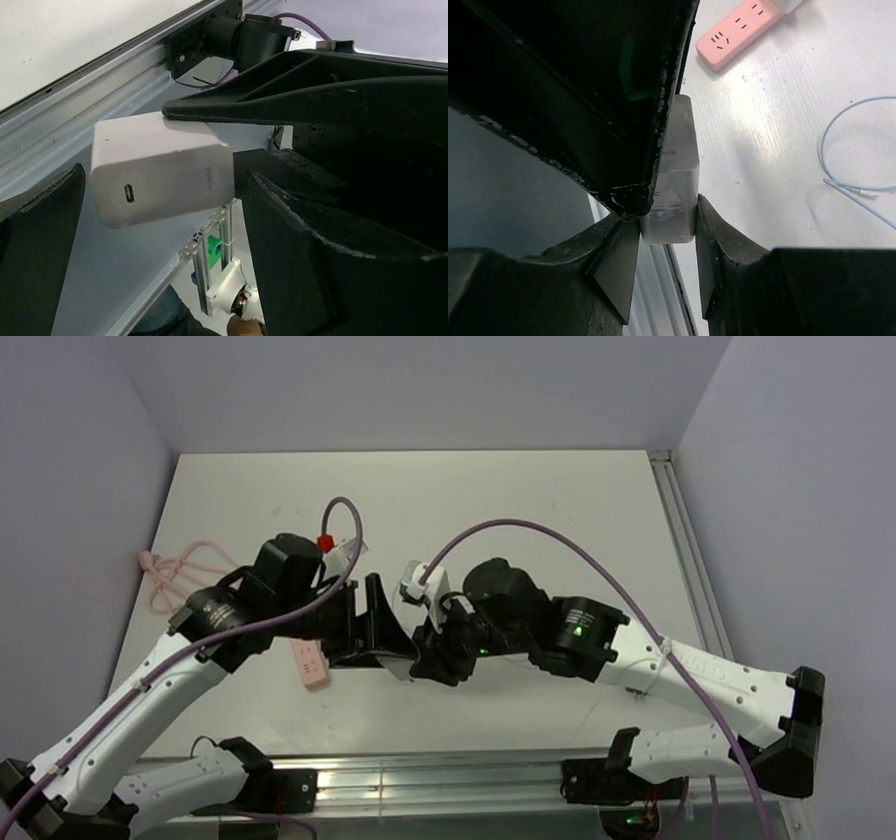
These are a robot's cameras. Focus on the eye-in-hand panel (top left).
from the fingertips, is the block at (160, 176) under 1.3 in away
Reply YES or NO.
YES

